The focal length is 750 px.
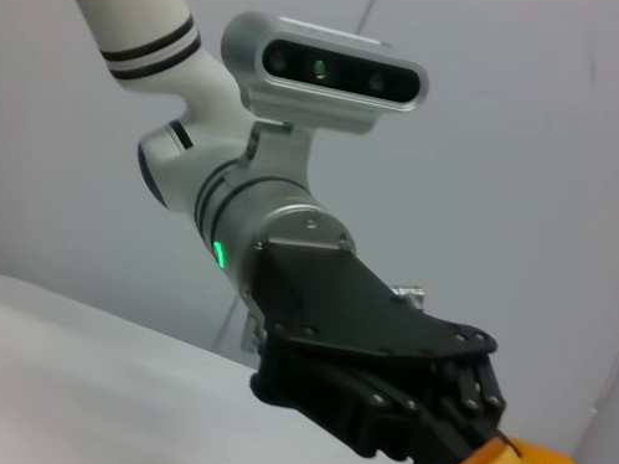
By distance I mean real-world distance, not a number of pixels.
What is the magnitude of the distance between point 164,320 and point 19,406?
0.870 ft

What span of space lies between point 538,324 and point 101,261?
0.486 meters

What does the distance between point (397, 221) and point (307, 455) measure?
0.268 m

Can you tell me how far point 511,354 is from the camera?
2.817 feet

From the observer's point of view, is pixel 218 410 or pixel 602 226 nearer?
pixel 218 410

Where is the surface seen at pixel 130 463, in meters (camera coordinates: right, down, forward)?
(-0.124, 0.161, 0.528)

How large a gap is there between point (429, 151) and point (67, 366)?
41.3cm

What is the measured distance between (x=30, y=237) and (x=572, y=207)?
57.1 cm

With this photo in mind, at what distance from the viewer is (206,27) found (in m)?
0.723

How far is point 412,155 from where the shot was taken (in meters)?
0.785

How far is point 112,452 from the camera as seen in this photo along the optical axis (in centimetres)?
53.0

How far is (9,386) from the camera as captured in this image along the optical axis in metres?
0.552

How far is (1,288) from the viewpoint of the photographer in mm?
710

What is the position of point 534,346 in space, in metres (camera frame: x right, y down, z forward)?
(0.255, 0.130, 0.861)

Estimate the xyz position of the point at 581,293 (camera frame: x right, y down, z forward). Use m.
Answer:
(0.307, 0.069, 0.855)

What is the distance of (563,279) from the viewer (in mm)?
848

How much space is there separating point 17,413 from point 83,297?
10.09 inches

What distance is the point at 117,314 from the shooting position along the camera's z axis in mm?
782

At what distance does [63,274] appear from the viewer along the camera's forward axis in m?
0.763
